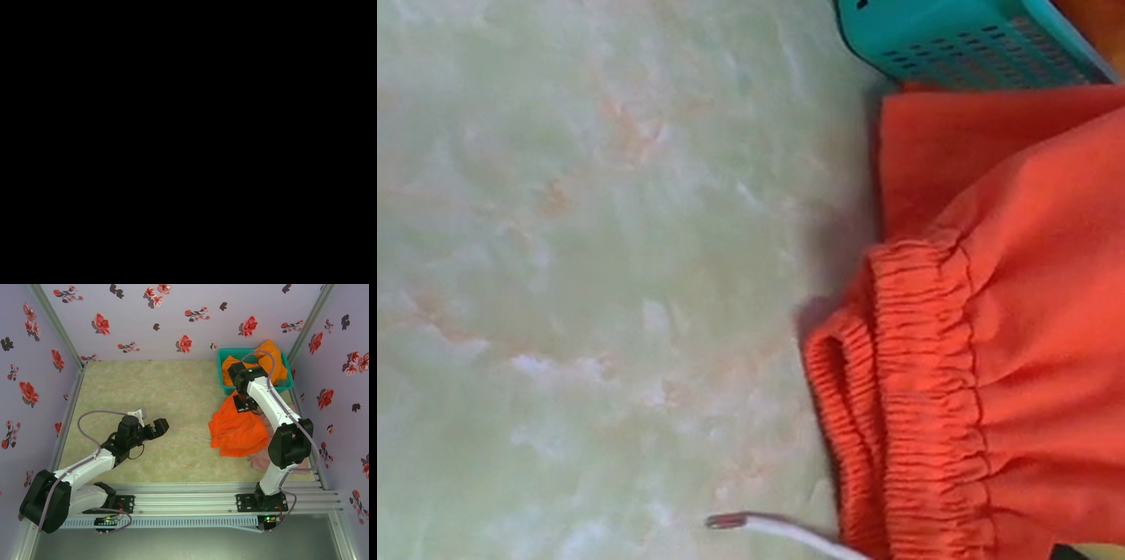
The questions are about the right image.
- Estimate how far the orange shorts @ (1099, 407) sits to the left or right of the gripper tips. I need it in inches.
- right 7.1 in
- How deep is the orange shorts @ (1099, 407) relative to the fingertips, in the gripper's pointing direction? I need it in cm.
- 18.9 cm
